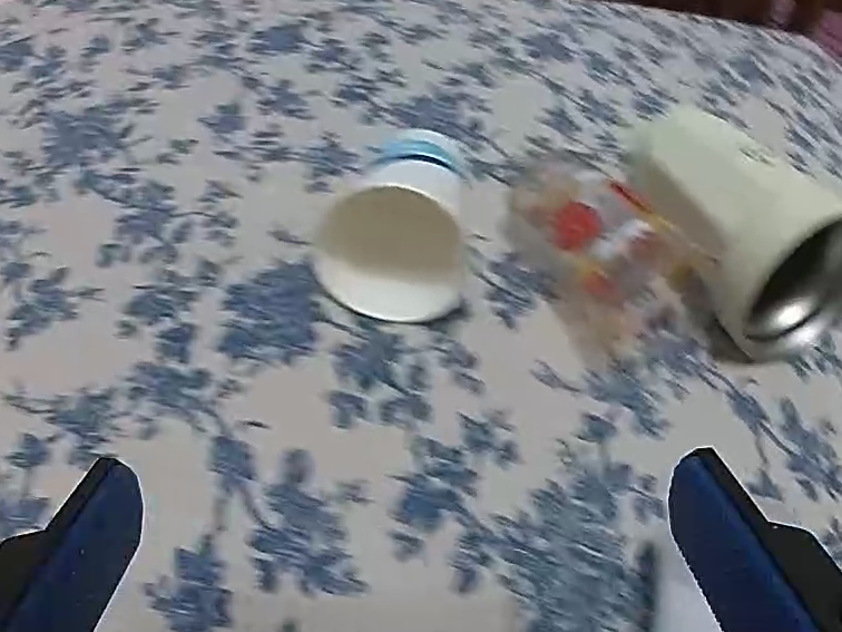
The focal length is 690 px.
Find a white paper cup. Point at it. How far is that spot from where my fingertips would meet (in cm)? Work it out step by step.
Where the fingertips would meet: pixel (406, 449), depth ≈ 13.1 cm
White paper cup: pixel (393, 234), depth ≈ 29.7 cm
Ahead = object depth − fingertip depth = 29.7 − 13.1 = 16.6 cm
Right of the fingertips ≈ -0.6 cm
Down from the fingertips ≈ -5.0 cm
Distance = √(ahead² + right² + down²) = √(16.6² + (-0.6)² + (-5.0)²) = 17.3 cm
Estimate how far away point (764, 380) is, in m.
0.309
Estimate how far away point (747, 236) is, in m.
0.285
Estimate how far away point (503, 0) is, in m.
0.661
